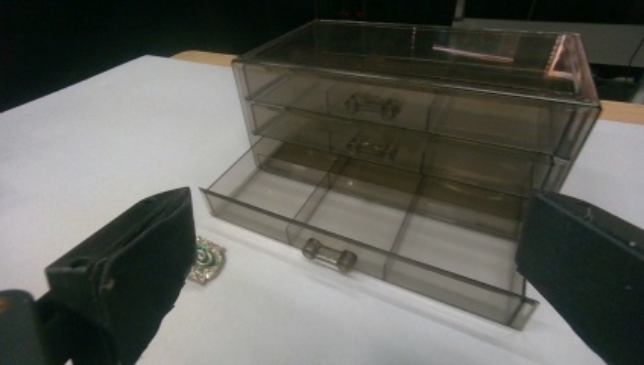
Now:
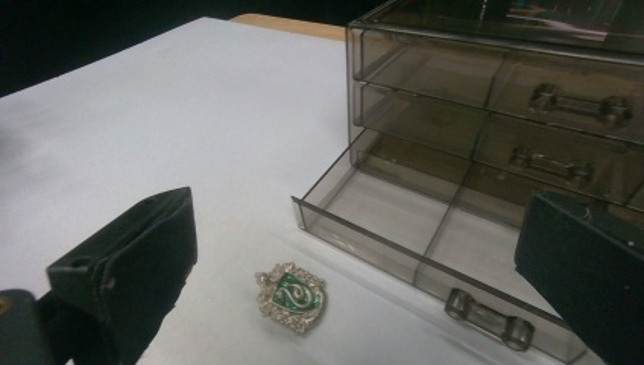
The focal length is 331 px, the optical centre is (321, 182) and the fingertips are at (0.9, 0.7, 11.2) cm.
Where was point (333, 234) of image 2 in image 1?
[236, 217]
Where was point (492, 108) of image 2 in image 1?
[331, 113]
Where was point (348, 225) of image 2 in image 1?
[241, 204]
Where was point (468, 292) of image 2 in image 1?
[318, 240]
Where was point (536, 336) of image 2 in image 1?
[360, 263]
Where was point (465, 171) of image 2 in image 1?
[333, 162]
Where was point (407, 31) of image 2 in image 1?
[279, 64]
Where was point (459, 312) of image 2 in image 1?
[310, 252]
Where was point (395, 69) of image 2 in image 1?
[282, 92]
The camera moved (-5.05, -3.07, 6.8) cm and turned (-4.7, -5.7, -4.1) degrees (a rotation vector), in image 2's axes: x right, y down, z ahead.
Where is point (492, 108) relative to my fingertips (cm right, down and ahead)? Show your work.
Match in image 1: (331, 113)
Lens distortion: small
Without the rotation = (331, 113) rotated by (4.7, 5.7, 4.1) degrees = (371, 85)
Parallax in x = 371 − 492 = -121 px
Pixels from centre = 371 − 321 = 50 px
Depth = (focal length × move right − pixels from centre × move ahead) ÷ parallax = (331 × (-5.05) − 50 × 6.8) ÷ (-121) = (-1671.55 − 340) ÷ (-121) = -2011.55 ÷ (-121) = 16.6 cm
Right of the camera = (x − centre x) × depth ÷ focal length = (492 − 321) × 16.6 ÷ 331 = 8.6 cm
Down from the camera = (y − centre y) × depth ÷ focal length = (108 − 182) × 16.6 ÷ 331 = -3.7 cm
Offset = (right, down, depth) − fingertips = (8.6, -3.7, 16.6) − (0.9, 0.7, 11.2) = (7.7, -4.4, 5.4) cm
Between the fingers? no
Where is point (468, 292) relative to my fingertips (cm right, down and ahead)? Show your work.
Match in image 1: (318, 240)
Lens distortion: small
Without the rotation = (318, 240) rotated by (4.7, 5.7, 4.1) degrees = (348, 213)
Parallax in x = 348 − 468 = -120 px
Pixels from centre = 348 − 321 = 27 px
Depth = (focal length × move right − pixels from centre × move ahead) ÷ parallax = (331 × (-5.05) − 27 × 6.8) ÷ (-120) = (-1671.55 − 183.6) ÷ (-120) = -1855.15 ÷ (-120) = 15.5 cm
Right of the camera = (x − centre x) × depth ÷ focal length = (468 − 321) × 15.5 ÷ 331 = 6.9 cm
Down from the camera = (y − centre y) × depth ÷ focal length = (292 − 182) × 15.5 ÷ 331 = 5.2 cm
Offset = (right, down, depth) − fingertips = (6.9, 5.2, 15.5) − (0.9, 0.7, 11.2) = (6.0, 4.5, 4.3) cm
Between the fingers? no
